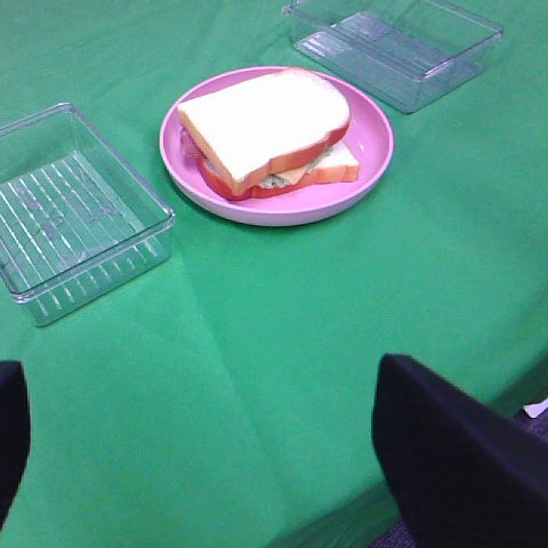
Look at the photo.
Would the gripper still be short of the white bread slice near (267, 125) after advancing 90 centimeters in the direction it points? No
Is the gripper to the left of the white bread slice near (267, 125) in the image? Yes
